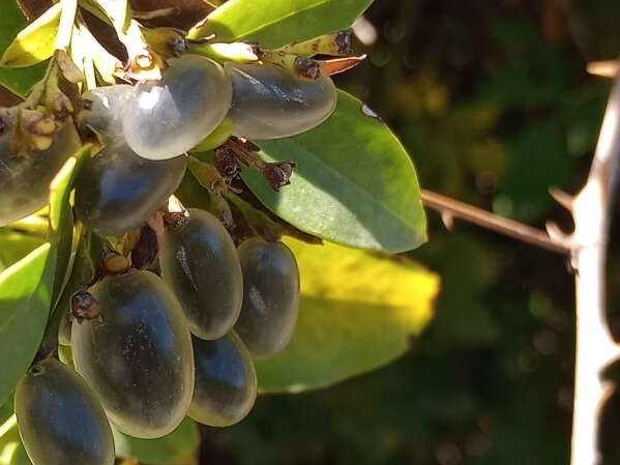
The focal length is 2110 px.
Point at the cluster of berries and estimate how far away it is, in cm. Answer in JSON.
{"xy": [176, 281], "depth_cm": 14.5}
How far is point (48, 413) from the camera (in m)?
0.145
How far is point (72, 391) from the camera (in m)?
0.146
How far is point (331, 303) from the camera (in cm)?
21.1
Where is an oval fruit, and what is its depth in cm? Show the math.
Location: (136, 352)
Opposite edges: (119, 274), (155, 435)
Size in pixels = √((155 - 119)² + (435 - 274)²) = 165 px
Actual size ≈ 1.1 cm
Distance = focal length × actual size / size in pixels = 2110 × 1.1 / 165 = 14.1 cm
